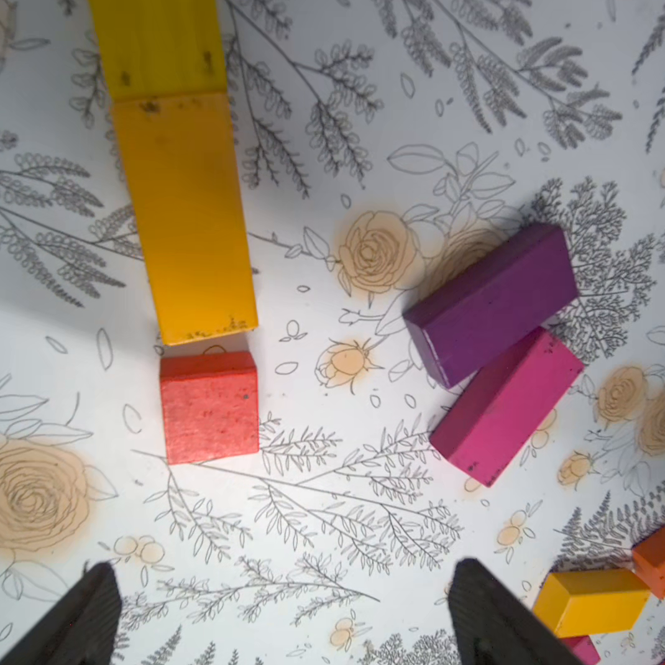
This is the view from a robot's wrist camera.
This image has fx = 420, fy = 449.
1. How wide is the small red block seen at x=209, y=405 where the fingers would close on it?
Around 3.0 cm, I'd say.
